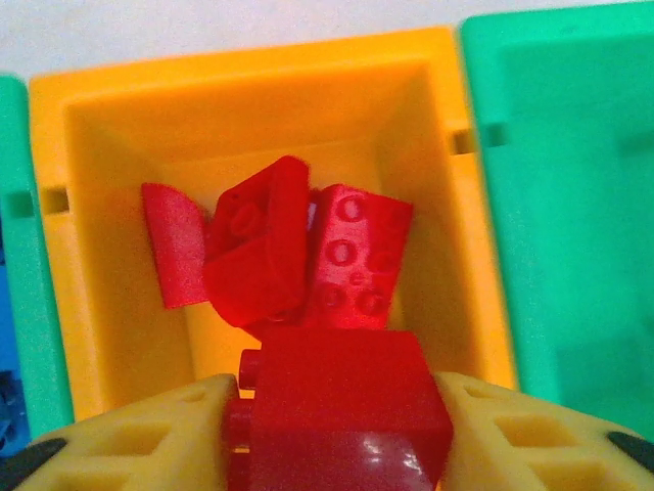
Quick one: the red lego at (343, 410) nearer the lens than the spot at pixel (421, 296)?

Yes

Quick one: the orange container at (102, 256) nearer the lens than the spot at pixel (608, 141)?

Yes

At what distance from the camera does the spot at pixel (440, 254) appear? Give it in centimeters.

13.1cm

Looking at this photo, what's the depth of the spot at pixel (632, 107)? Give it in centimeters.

18.6cm

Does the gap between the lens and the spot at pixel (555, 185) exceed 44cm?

No

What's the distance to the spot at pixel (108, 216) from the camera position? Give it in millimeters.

119mm

